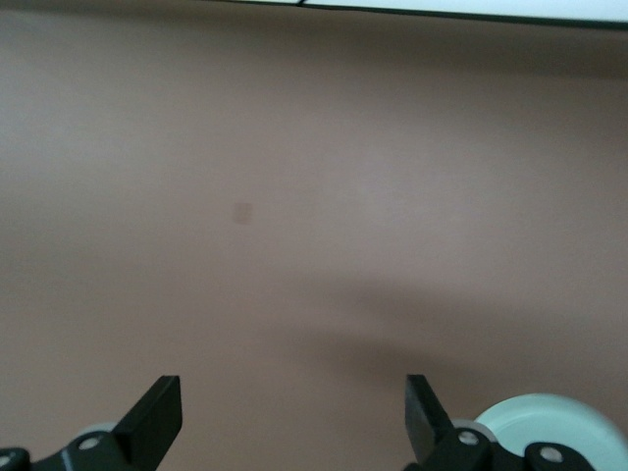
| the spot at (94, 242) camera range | 58.6cm. |
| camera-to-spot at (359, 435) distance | 48.6cm. |
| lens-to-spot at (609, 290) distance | 41.3cm. |
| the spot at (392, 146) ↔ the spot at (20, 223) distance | 61.2cm. |
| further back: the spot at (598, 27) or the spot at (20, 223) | The spot at (20, 223). |
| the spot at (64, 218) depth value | 60.1cm. |
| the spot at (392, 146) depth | 47.0cm. |
